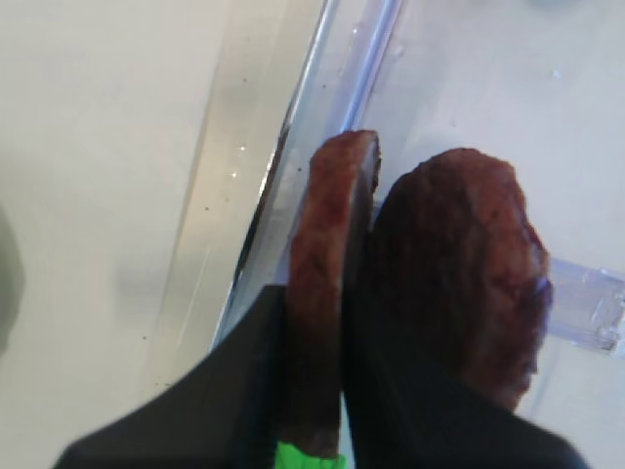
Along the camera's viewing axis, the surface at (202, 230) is 17.8 centimeters out.
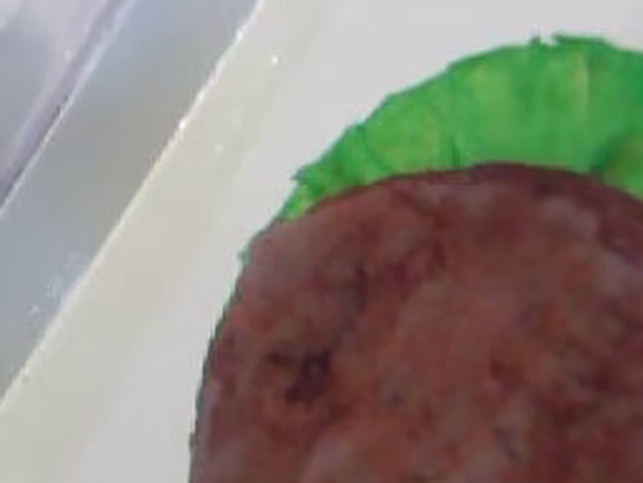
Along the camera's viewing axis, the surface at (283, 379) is 19.1 centimeters out.
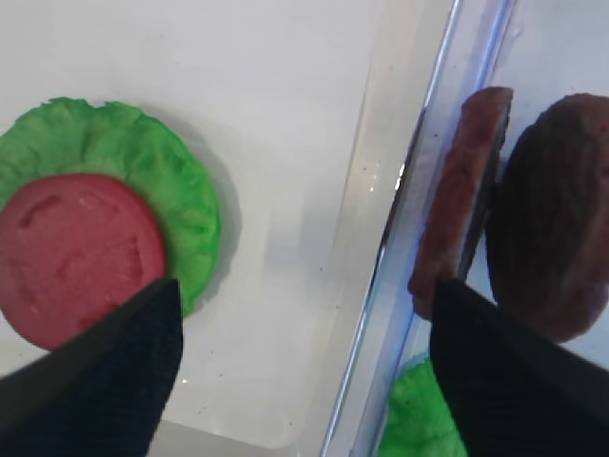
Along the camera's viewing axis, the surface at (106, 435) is 8.0 centimeters out.
